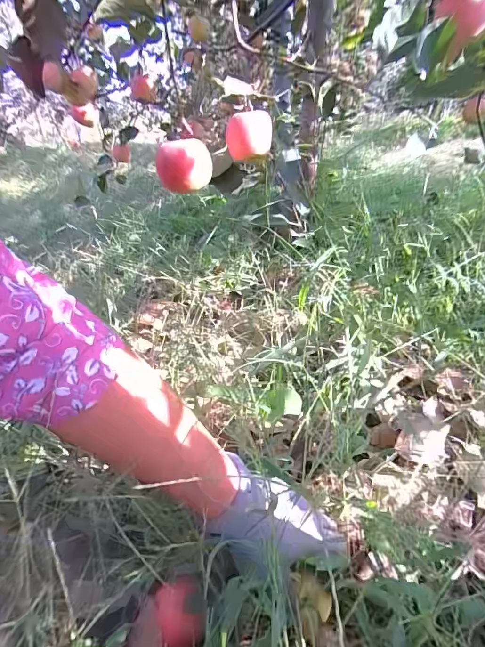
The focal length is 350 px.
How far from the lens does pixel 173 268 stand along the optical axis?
3.562 feet

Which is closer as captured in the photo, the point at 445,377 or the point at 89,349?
the point at 89,349

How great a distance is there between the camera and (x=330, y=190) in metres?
1.372

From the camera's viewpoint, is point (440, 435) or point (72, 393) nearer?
point (72, 393)

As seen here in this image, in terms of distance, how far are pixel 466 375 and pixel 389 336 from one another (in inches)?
6.58

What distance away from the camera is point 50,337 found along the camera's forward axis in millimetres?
223

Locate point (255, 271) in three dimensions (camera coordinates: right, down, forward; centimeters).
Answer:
(3.9, -15.8, 106.0)

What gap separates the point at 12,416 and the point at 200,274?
0.850 meters

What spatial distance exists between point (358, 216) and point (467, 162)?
0.841m

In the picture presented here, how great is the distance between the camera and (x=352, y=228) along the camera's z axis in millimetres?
1030

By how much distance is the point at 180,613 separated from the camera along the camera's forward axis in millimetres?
327

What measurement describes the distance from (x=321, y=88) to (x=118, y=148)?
1055 millimetres

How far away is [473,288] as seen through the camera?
0.796 meters

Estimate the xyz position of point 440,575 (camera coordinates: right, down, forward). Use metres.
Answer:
(0.201, 0.256, 0.356)

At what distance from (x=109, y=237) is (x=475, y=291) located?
1.116 meters

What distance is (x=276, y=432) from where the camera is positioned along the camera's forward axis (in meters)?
0.589

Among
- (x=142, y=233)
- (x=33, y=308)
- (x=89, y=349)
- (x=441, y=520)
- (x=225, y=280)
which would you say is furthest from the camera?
(x=142, y=233)

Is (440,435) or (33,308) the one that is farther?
(440,435)

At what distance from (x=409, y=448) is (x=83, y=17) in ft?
3.245

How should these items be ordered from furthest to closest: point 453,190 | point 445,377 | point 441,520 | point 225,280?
point 453,190 → point 225,280 → point 445,377 → point 441,520

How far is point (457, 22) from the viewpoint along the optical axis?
36.6 centimetres

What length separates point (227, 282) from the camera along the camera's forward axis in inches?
41.90

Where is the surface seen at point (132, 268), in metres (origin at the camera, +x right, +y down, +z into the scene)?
(-0.350, -0.176, 1.116)
